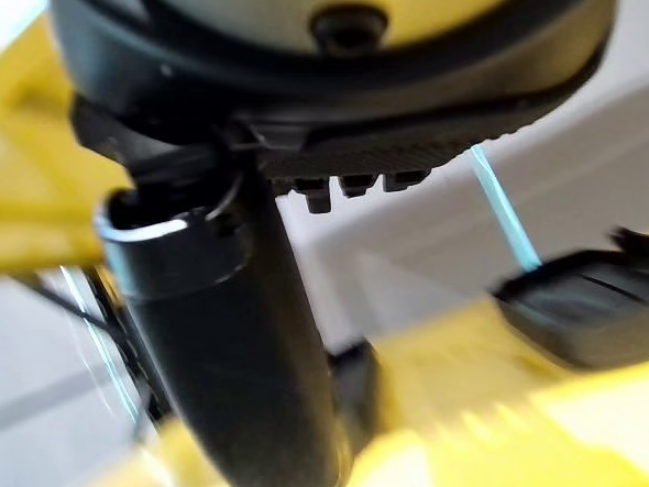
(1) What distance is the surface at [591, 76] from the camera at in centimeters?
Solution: 5.8 cm
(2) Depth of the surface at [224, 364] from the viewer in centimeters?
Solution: 7.4 cm
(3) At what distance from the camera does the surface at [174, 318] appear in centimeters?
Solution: 6.9 cm
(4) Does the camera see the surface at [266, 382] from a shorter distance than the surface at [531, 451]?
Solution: yes
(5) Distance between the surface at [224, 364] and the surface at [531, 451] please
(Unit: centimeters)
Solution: 22.9 cm
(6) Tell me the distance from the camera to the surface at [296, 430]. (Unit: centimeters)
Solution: 8.7 cm
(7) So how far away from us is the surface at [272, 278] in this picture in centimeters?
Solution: 7.3 cm
